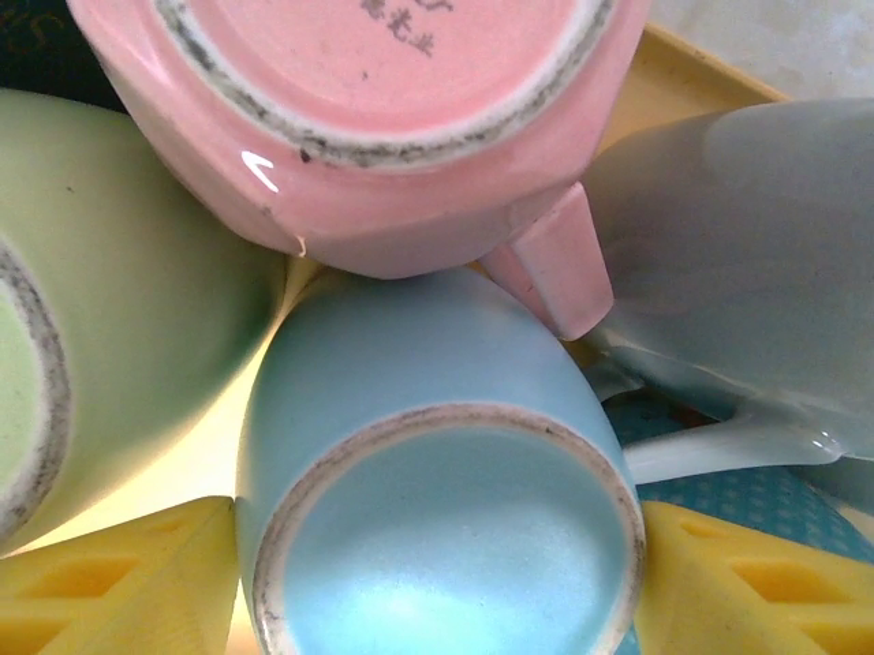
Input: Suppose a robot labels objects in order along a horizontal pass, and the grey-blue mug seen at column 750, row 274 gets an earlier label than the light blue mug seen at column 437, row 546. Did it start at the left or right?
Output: right
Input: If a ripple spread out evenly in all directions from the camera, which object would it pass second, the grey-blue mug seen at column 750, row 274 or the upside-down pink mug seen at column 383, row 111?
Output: the grey-blue mug
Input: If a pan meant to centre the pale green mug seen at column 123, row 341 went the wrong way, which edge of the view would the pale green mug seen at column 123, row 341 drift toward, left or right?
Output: left
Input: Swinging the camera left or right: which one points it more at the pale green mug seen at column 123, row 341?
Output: left
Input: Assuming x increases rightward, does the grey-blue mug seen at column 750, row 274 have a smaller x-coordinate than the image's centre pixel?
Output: no
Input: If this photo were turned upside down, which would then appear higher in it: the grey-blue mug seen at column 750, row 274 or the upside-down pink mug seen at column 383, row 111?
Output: the grey-blue mug
